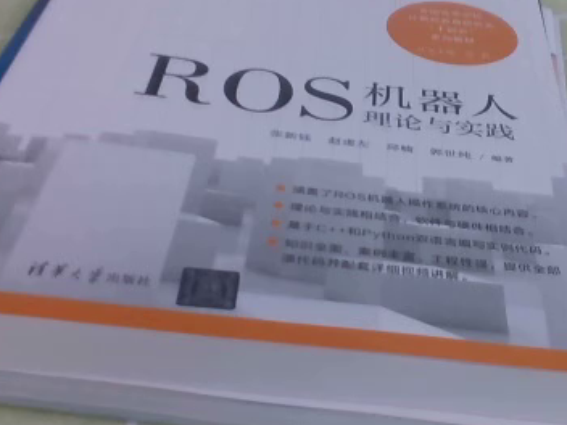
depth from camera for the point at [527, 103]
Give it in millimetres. Approximately 345 millimetres.
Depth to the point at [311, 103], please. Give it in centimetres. It's about 34.3 centimetres away.
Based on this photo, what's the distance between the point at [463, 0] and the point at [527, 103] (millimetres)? Straight line: 80 millimetres.
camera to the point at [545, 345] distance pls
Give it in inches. Its depth is about 9.8 inches.
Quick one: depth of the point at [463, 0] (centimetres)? Roughly 40.6 centimetres from the viewpoint.
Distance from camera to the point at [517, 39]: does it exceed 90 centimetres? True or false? False
